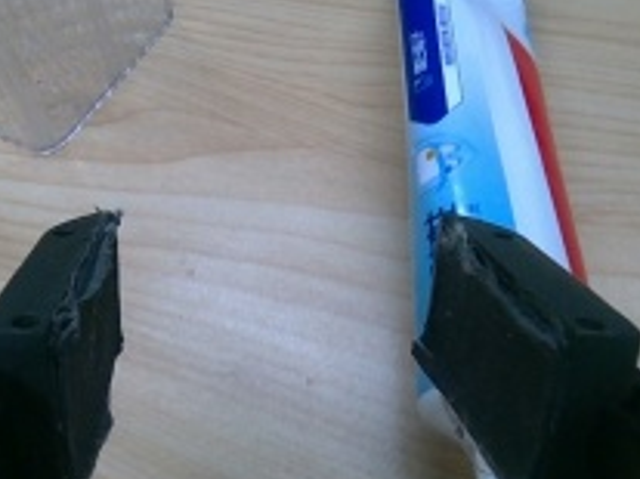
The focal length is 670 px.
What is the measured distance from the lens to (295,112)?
219 mm

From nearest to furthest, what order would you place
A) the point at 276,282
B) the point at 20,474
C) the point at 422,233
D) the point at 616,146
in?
the point at 20,474
the point at 422,233
the point at 276,282
the point at 616,146

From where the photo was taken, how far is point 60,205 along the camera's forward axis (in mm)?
200

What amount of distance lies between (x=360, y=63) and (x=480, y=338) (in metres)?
0.16

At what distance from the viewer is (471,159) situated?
0.511 ft

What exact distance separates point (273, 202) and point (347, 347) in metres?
0.05

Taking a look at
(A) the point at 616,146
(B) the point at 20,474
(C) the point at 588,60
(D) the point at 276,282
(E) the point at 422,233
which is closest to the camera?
(B) the point at 20,474

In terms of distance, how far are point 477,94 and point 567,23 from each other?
0.09 metres

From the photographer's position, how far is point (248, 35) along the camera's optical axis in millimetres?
241

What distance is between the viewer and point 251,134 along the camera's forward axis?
0.21 m

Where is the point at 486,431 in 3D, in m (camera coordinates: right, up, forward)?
(0.021, -0.024, 0.088)

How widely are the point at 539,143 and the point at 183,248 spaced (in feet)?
0.32

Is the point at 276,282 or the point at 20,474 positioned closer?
the point at 20,474

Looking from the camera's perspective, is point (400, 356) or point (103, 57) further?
point (103, 57)

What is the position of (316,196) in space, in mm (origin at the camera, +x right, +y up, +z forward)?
(-2, 13, 199)

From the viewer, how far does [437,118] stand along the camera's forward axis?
16.5 centimetres

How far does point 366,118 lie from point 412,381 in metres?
0.09

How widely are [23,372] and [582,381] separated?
6.0cm

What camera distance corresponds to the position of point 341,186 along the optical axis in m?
0.20

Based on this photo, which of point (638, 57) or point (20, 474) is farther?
point (638, 57)

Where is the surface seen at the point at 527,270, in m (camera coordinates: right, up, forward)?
(0.025, -0.004, 0.088)

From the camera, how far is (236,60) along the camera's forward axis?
0.23m

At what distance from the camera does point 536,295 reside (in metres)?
0.08
